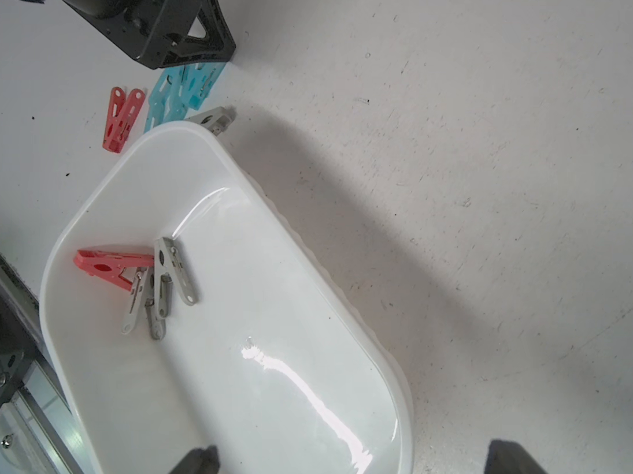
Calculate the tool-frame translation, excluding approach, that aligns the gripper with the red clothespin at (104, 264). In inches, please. 6.2 left, then 2.2 down
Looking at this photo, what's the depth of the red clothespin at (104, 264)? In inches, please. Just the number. 10.9
